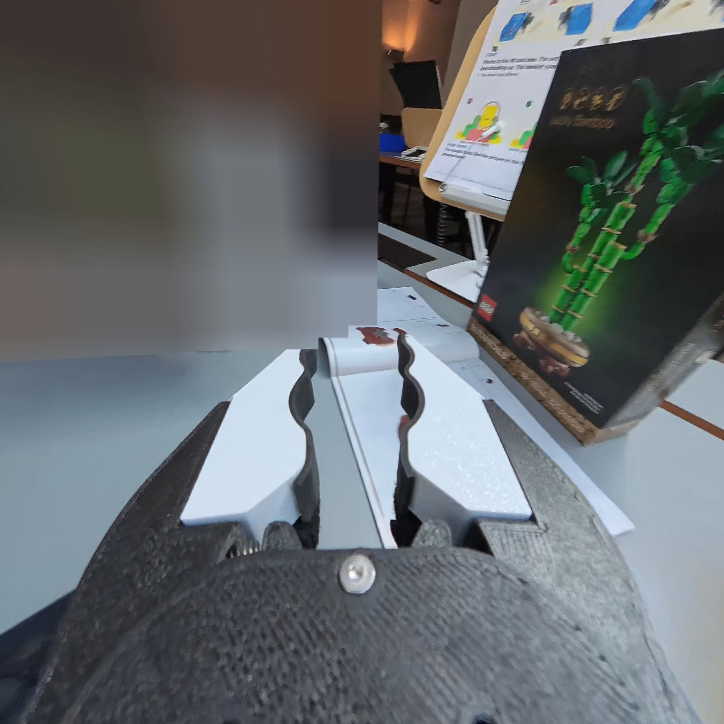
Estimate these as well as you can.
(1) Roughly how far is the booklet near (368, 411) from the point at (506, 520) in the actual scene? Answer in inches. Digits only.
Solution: 8.6
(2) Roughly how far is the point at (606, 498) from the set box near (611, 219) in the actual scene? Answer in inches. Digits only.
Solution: 8.1
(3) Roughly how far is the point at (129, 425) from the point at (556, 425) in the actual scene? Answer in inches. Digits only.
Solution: 14.6
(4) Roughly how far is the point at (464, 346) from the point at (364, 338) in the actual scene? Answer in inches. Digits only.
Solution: 4.7
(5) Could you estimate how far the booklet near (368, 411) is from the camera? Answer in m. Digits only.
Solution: 0.278
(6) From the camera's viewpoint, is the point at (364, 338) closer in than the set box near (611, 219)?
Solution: no
